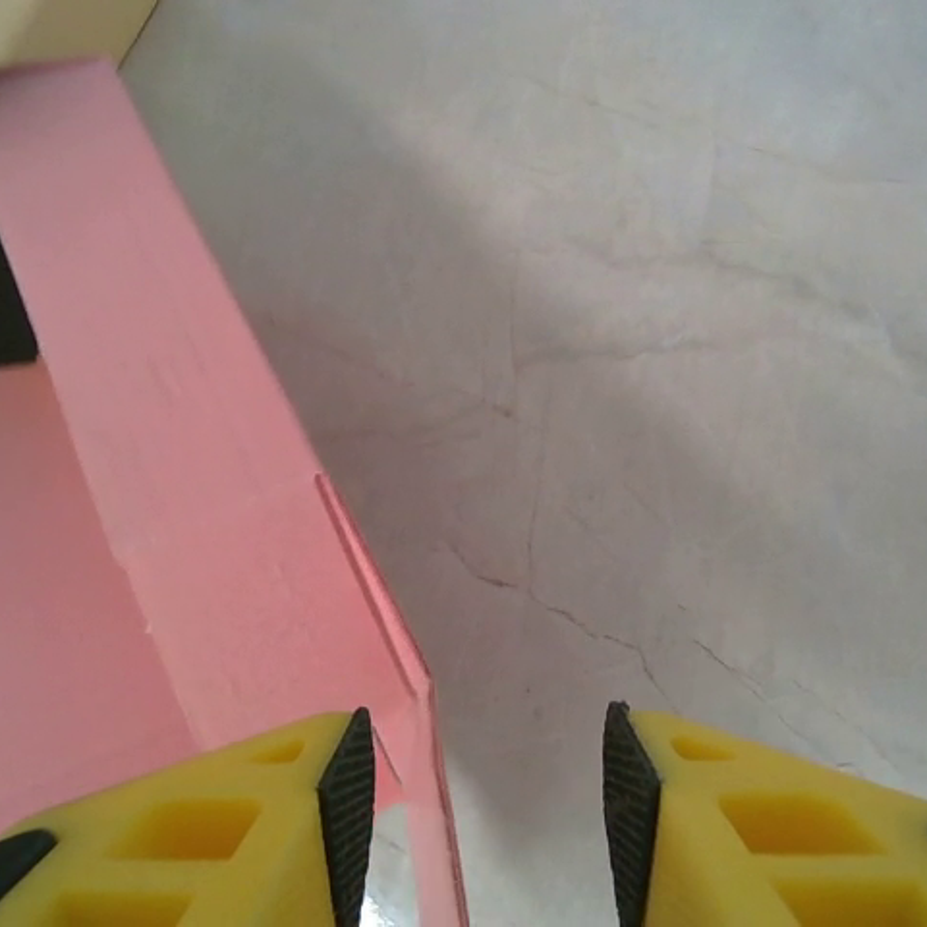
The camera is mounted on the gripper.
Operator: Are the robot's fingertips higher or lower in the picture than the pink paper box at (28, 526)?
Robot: lower
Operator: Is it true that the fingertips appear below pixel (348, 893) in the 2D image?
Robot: no
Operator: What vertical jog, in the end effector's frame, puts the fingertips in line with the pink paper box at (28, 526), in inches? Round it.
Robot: down by 2
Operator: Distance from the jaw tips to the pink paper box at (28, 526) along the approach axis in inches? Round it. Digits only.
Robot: 6
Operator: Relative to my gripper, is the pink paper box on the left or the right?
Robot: left
